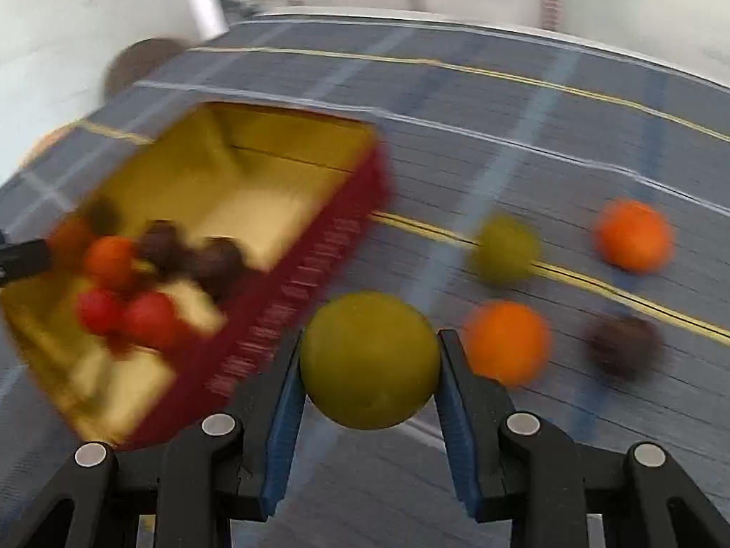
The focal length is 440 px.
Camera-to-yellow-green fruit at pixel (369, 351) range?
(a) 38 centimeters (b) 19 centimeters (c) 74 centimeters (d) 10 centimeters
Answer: (d) 10 centimeters
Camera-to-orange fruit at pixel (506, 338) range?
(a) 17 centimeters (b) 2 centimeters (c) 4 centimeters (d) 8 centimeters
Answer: (a) 17 centimeters
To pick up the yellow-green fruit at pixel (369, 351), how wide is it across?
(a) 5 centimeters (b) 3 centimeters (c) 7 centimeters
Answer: (b) 3 centimeters
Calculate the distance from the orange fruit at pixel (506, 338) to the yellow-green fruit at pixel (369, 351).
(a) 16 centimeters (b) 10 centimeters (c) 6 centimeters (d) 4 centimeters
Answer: (b) 10 centimeters
